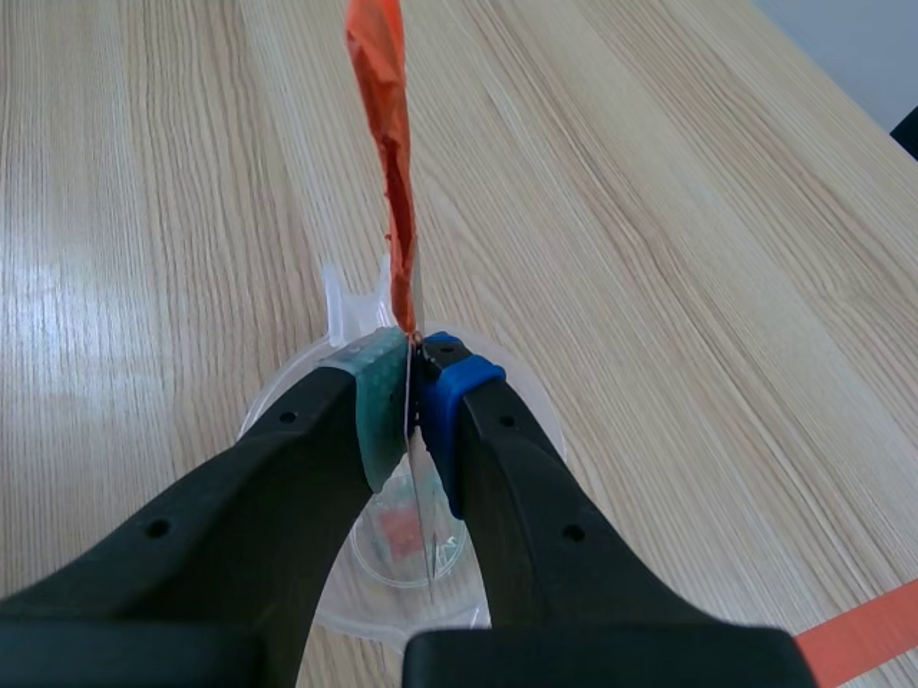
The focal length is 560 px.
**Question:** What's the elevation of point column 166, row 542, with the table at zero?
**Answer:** 18.3 cm

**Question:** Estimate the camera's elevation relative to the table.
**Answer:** 25.0 cm

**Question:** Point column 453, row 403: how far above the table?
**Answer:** 15.7 cm

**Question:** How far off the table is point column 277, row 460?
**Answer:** 17.1 cm

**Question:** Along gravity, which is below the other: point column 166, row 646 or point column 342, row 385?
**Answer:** point column 342, row 385

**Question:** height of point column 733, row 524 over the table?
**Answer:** 0.0 cm

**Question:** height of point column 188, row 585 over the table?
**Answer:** 18.3 cm

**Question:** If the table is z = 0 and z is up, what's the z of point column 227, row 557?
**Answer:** 17.6 cm

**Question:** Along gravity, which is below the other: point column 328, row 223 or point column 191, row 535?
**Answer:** point column 328, row 223

